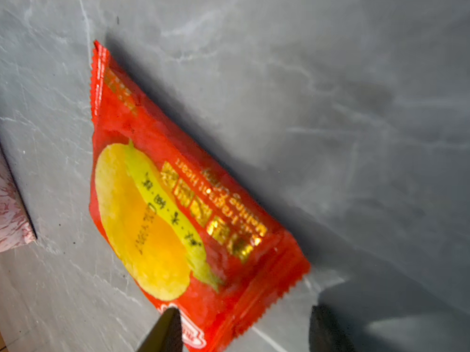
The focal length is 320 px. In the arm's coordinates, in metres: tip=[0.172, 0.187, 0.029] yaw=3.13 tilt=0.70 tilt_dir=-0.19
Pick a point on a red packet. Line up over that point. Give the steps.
Red packet: at (213, 260)
Where the gripper would land: (245, 319)
Error right in the image ≈ -0.012 m
Error up in the image ≈ 0.014 m
Image right, in the arm's axes = (cos(yaw), sin(yaw)) = (cos(3.13), sin(3.13)) = (-1.000, 0.012)
Image up, in the arm's axes = (-sin(yaw), cos(yaw)) = (-0.012, -1.000)
Move = error right × image right + error up × image up = -0.012 × (-1.000, 0.012) + 0.014 × (-0.012, -1.000) = (0.012, -0.014) m
New position = tip + move = (0.172, 0.187) + (0.012, -0.014) = (0.184, 0.173) m
Length of the move = √(0.012² + (-0.014)²) = 0.018 m
Lined up already (within 0.02 m)? 0.018 < 0.02, so yes
